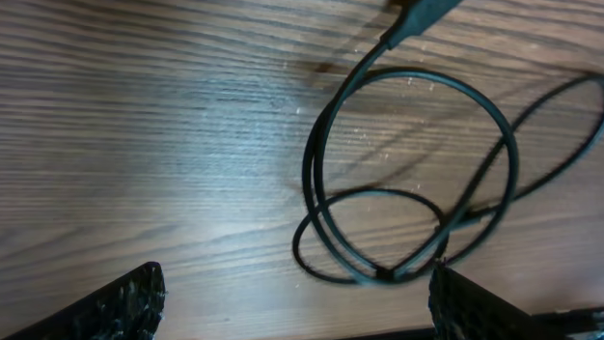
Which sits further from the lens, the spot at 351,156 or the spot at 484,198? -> the spot at 484,198
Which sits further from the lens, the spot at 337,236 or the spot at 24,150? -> the spot at 337,236
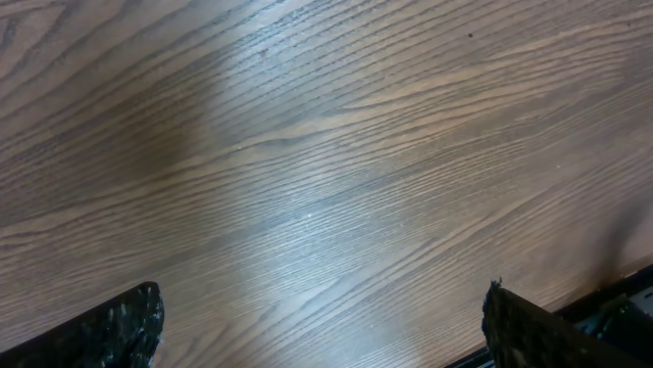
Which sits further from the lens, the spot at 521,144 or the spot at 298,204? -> the spot at 521,144
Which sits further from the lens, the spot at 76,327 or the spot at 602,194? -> the spot at 602,194
